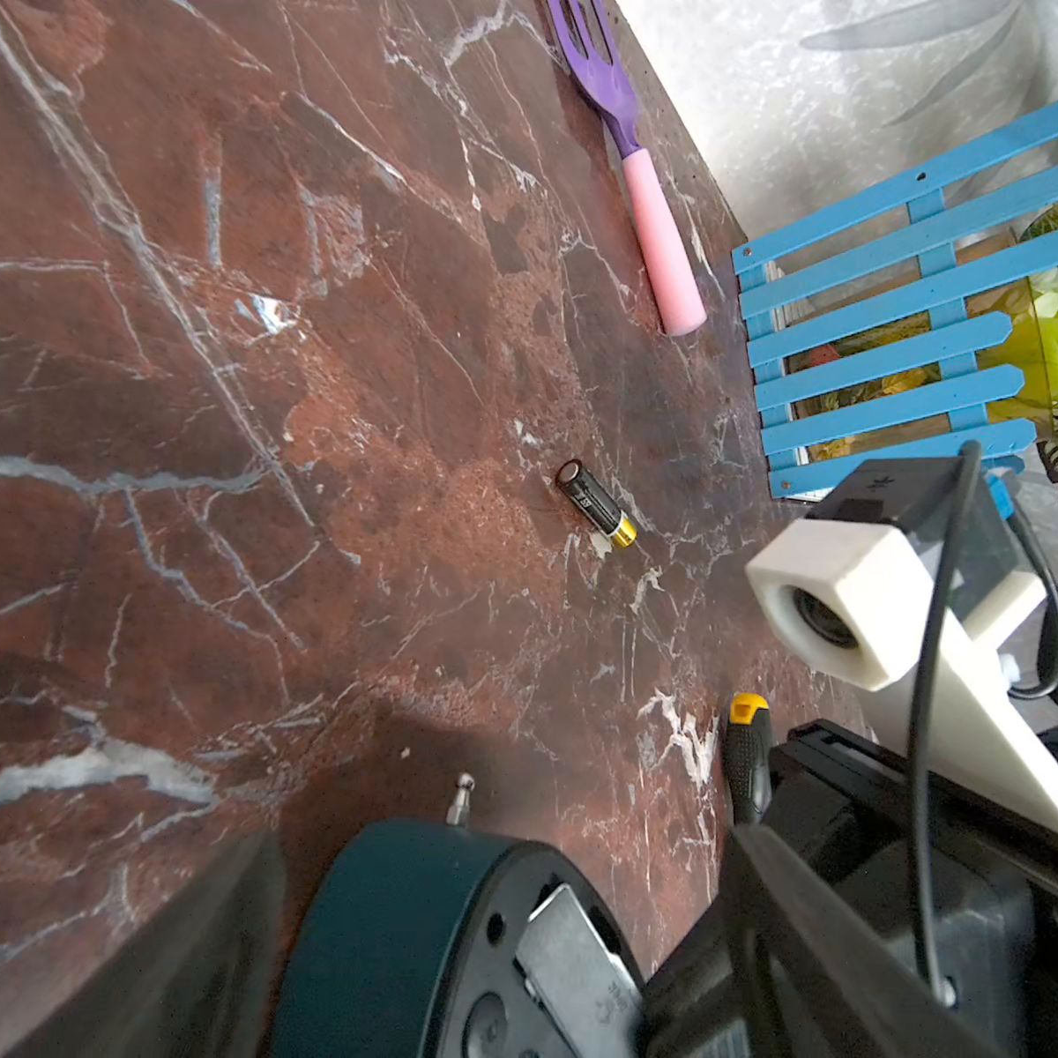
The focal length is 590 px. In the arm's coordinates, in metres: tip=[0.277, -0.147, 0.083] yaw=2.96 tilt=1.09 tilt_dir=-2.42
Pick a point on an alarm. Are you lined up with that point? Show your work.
Alarm: at (386, 924)
Going straight down, the gripper lands at: (260, 816)
Gap right in the picture ≈ 0.013 m
Gap up in the picture ≈ -0.018 m
Picture right, in the arm's axes = (cos(yaw), sin(yaw)) = (cos(2.96), sin(2.96)) = (-0.984, 0.181)
Picture up, in the arm's axes = (-sin(yaw), cos(yaw)) = (-0.181, -0.984)
Move = gap right × picture right + gap up × picture up = 0.013 × (-0.984, 0.181) + (-0.018) × (-0.181, -0.984) = (-0.010, 0.020) m
Target = tip + move = (0.277, -0.147) + (-0.010, 0.020) = (0.267, -0.127) m
Length of the move = √((-0.010)² + 0.020²) = 0.022 m
Lined up (within 0.02 m)? 0.022 ≥ 0.02, so no
